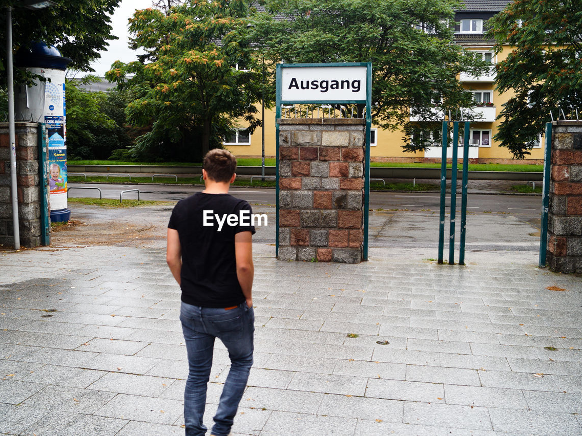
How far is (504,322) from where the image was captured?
5.99 metres

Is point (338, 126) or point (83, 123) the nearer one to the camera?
point (338, 126)

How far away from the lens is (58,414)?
3760 millimetres

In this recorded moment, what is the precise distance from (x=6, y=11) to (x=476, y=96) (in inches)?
1630

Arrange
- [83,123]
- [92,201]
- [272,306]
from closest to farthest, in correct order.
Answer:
[272,306] < [92,201] < [83,123]

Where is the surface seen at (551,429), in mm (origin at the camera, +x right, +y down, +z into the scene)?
(1615, 1314, 3608)

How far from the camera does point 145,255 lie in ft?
32.0

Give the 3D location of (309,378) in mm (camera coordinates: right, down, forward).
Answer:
(142, 1227, 4415)

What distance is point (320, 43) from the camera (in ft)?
81.0

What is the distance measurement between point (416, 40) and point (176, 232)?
2406cm

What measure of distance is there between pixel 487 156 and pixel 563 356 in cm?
4373

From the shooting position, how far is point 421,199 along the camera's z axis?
24.9 meters

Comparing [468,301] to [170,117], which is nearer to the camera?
[468,301]

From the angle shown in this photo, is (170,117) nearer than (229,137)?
Yes

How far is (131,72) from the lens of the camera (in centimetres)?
3208

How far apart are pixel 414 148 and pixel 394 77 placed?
4.42 metres

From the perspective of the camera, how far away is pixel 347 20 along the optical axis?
25.7m

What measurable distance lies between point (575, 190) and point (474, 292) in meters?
2.44

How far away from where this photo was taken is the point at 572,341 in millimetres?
5383

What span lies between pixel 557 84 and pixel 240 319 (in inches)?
926

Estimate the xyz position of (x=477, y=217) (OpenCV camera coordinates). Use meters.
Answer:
(5.91, -0.02, 18.44)

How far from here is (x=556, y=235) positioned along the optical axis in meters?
8.47

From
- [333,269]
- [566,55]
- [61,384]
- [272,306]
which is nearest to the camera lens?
[61,384]
